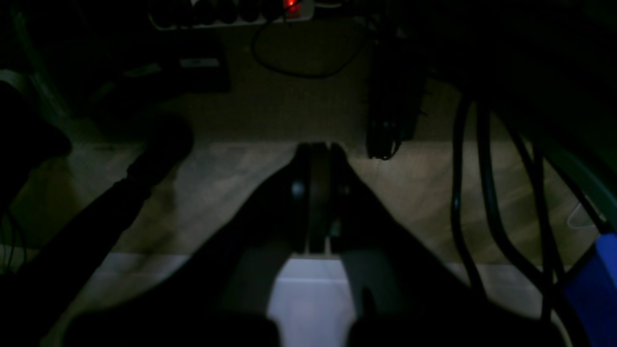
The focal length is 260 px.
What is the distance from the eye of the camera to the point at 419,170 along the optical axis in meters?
0.73

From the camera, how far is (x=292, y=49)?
563 mm

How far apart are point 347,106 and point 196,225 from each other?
2.207 feet

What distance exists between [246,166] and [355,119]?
338 mm

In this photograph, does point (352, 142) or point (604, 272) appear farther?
point (352, 142)

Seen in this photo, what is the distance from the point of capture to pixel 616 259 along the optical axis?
0.399 ft

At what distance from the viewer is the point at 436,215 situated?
83.0cm

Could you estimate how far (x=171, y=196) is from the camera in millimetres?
851

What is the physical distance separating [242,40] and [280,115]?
182 millimetres

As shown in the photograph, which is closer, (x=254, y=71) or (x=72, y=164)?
(x=254, y=71)

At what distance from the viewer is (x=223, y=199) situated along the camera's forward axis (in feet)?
2.77

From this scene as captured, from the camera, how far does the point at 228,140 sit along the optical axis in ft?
2.32

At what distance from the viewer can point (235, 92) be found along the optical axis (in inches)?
24.64

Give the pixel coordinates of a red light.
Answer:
(291, 5)

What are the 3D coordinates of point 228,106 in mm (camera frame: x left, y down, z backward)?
(212, -173, -650)

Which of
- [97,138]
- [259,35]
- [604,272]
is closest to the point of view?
[604,272]

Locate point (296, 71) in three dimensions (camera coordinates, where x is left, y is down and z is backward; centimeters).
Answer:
(4.0, -23.7, -58.9)

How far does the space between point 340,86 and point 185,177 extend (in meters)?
0.53
